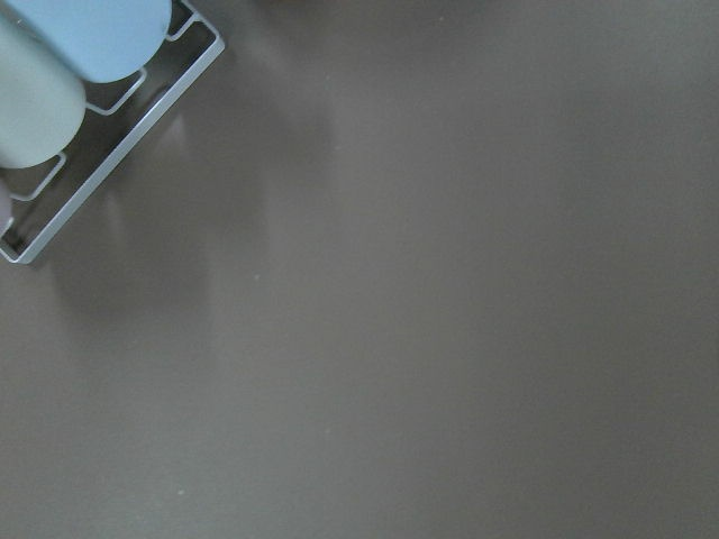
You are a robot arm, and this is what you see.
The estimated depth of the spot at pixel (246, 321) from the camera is 0.388 metres.
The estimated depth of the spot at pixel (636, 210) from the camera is 0.367 metres.
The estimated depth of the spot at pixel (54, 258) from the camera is 0.402 metres.
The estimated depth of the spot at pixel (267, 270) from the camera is 0.388 metres.
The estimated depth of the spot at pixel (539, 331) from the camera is 0.370 metres.
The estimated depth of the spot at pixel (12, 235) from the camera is 0.405 metres.
